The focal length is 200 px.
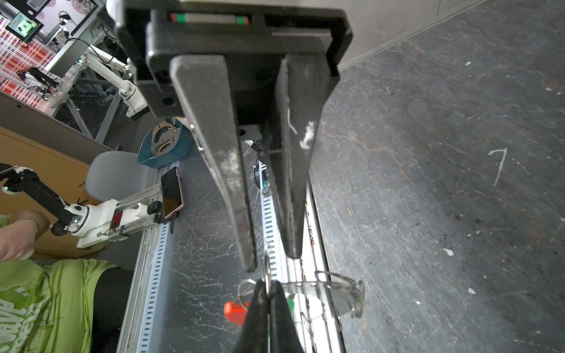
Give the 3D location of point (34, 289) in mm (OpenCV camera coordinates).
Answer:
(-713, 320, 599)

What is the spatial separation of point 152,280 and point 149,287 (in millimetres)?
18

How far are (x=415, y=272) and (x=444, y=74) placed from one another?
0.403m

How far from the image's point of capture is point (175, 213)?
2.027 ft

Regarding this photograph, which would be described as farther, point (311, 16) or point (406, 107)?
point (406, 107)

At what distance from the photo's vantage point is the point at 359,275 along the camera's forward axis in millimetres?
355

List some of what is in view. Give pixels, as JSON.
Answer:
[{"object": "green-tagged key", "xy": [290, 304]}]

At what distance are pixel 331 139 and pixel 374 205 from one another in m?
0.184

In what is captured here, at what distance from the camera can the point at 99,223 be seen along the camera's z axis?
2.350ft

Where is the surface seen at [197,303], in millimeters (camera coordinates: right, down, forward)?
(-171, 283, 473)

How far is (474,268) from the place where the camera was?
0.972 ft

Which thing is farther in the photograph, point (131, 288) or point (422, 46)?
point (131, 288)

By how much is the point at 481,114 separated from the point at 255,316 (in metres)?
0.530

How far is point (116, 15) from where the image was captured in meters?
0.080

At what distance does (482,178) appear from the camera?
0.334m

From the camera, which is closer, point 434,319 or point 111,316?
point 434,319

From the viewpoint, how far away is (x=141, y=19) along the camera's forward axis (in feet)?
0.262

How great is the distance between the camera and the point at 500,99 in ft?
1.212
